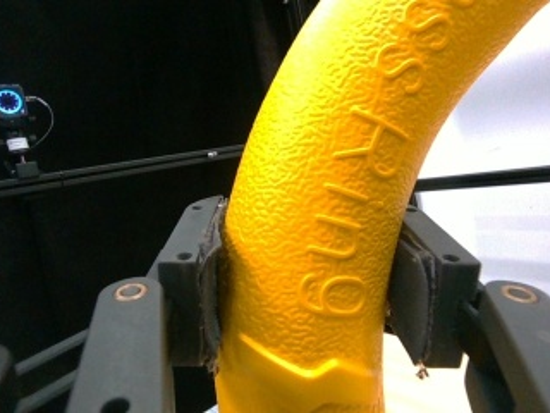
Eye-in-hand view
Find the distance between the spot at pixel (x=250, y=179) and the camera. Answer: Close to 81mm.
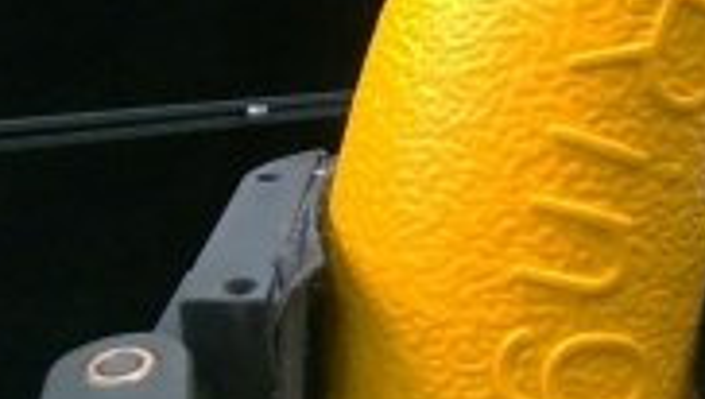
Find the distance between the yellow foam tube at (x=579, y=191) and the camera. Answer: Close to 72mm.
